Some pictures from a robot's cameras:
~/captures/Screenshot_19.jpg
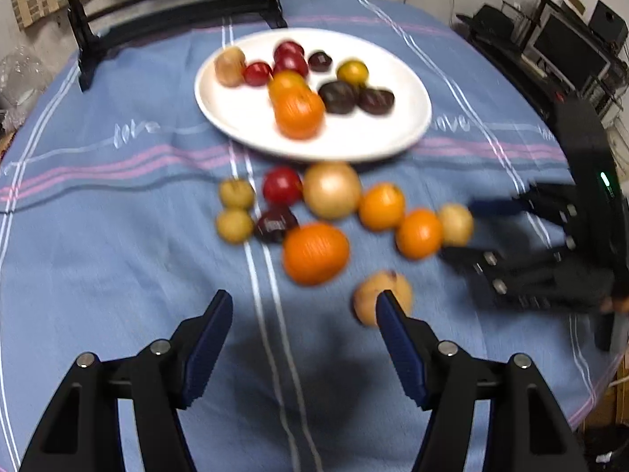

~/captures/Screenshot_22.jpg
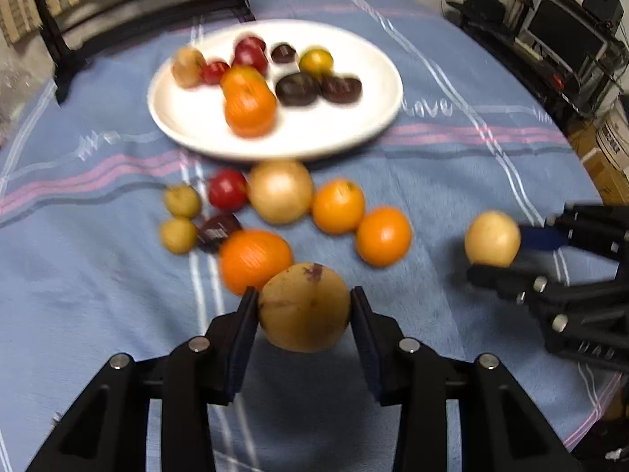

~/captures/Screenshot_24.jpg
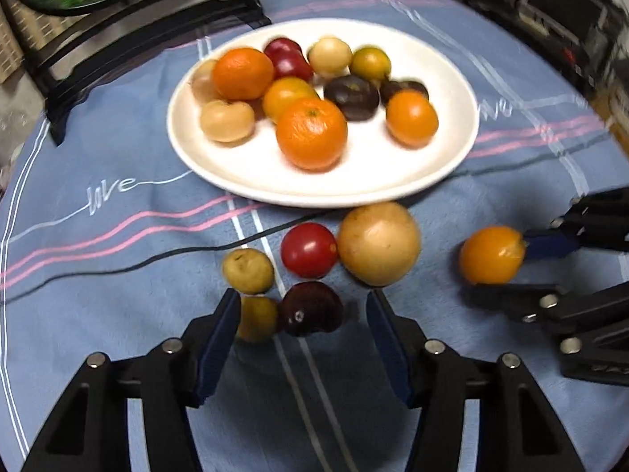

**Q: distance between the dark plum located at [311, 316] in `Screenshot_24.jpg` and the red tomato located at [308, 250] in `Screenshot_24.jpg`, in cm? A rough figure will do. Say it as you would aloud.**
Three centimetres.

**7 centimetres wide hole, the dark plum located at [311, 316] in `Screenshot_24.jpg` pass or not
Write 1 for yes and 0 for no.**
1

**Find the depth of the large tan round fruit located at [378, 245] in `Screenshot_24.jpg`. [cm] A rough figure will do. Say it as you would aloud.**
Thirteen centimetres.

